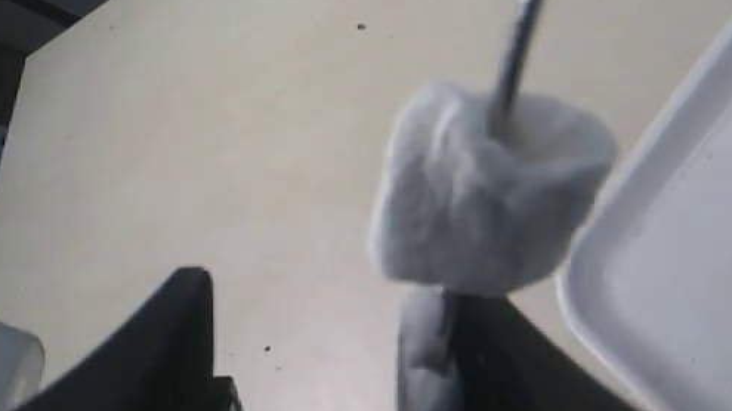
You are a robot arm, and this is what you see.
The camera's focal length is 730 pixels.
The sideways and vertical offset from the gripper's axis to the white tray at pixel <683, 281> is 5.3 in right and 3.1 in down.
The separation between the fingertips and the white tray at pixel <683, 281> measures 8.1 in.
